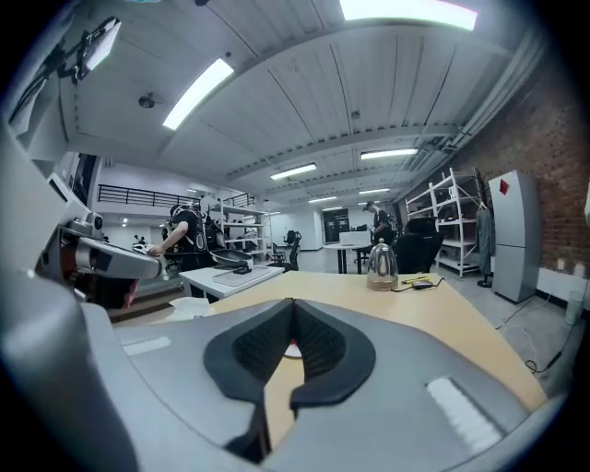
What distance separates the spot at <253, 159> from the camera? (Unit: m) 2.979 m
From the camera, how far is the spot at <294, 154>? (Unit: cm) 276.9 cm
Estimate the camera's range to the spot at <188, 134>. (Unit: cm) 173.7 cm
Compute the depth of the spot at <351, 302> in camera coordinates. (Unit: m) 0.495 m
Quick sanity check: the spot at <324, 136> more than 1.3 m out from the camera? yes
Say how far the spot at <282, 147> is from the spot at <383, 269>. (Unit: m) 2.916 m
